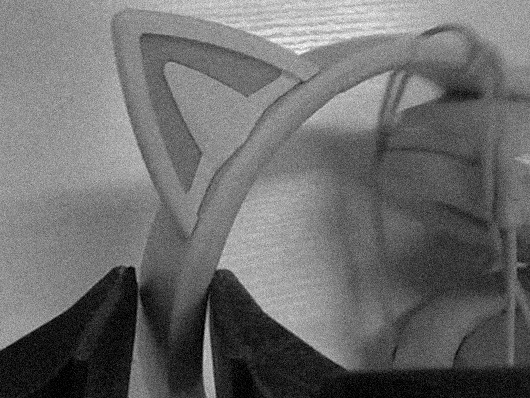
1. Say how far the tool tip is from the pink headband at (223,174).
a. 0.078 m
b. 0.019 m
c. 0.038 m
c
